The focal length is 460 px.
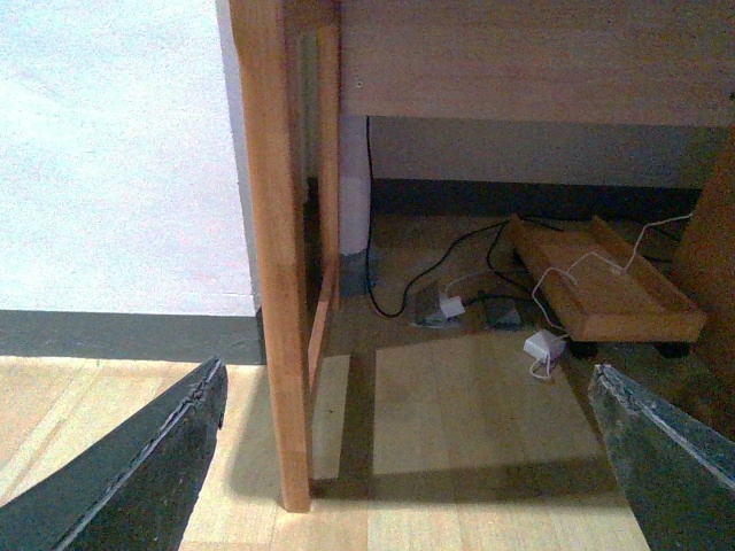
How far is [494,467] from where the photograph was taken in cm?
67.2

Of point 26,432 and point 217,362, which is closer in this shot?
point 217,362

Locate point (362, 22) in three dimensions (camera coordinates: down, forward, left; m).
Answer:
(-0.377, 0.660, 0.007)

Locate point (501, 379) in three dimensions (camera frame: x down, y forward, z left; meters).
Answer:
(0.177, 0.831, -0.244)

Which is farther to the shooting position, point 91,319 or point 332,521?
point 91,319

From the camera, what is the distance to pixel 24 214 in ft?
2.266

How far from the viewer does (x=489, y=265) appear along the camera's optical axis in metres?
1.162

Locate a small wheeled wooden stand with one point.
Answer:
[603, 293]

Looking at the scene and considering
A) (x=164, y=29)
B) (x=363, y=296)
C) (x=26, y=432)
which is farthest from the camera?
(x=363, y=296)

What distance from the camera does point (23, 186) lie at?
26.28 inches

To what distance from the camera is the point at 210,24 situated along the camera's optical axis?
0.556m

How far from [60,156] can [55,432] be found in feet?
1.405

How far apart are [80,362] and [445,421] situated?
681mm

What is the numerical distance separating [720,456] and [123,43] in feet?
2.273

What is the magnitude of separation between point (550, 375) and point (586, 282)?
217mm

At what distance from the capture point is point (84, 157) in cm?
64.3

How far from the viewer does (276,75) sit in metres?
0.322

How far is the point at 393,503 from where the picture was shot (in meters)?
0.623
